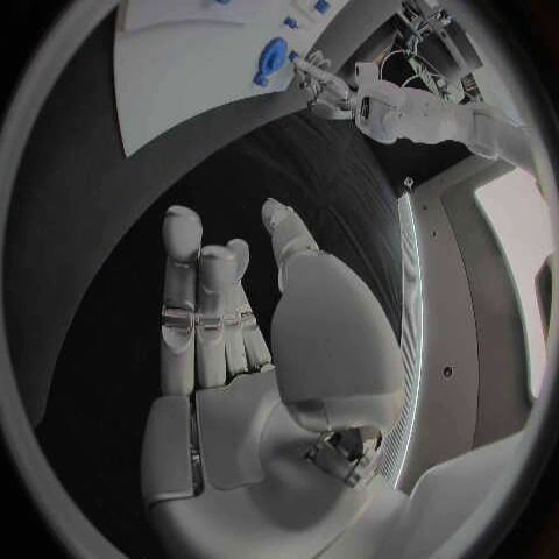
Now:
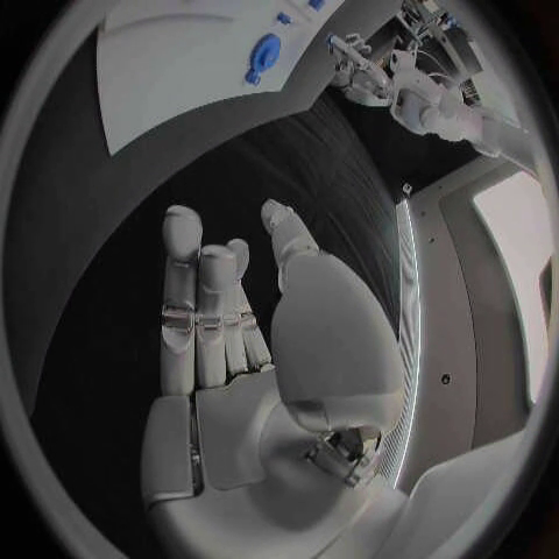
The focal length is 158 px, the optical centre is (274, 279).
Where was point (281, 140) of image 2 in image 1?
[283, 137]
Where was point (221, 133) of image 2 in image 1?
[230, 133]
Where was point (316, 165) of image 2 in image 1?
[318, 162]
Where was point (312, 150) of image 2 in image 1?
[315, 147]
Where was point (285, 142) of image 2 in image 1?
[288, 139]
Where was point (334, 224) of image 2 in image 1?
[337, 220]
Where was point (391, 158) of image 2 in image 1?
[393, 154]
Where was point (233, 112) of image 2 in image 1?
[242, 113]
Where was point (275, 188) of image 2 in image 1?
[278, 186]
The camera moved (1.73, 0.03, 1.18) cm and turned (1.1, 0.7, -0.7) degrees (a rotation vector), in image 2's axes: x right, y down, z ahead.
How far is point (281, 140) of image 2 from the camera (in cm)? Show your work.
Match in image 1: (283, 137)
Lens distortion: too large to triangulate
Depth by eye ~ 96.7 cm
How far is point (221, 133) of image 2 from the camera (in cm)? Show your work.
Match in image 1: (230, 133)
Lens distortion: too large to triangulate
Depth by eye ~ 27.6 cm
